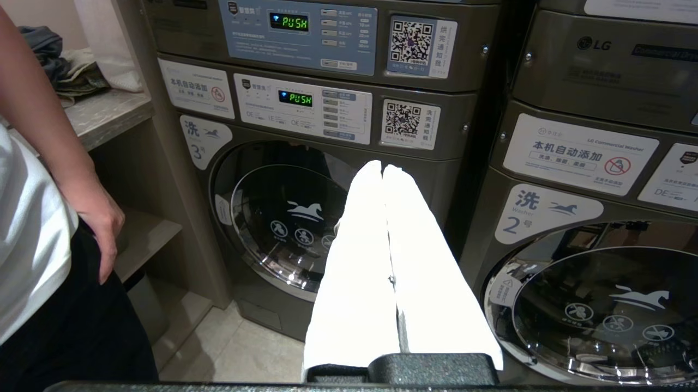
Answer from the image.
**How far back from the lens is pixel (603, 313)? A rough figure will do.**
About 0.75m from the camera.

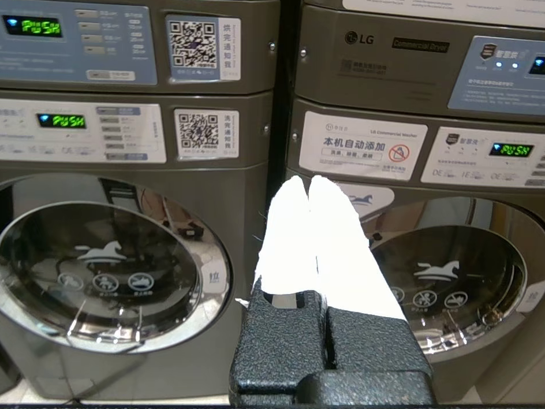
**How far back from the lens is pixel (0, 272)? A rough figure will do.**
About 0.77m from the camera.

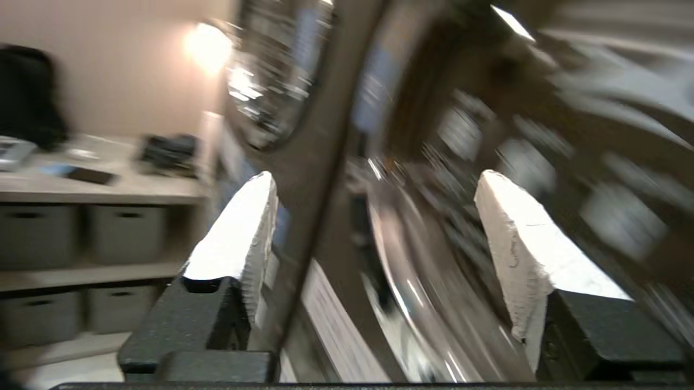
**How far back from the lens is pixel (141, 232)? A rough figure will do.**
About 1.43m from the camera.

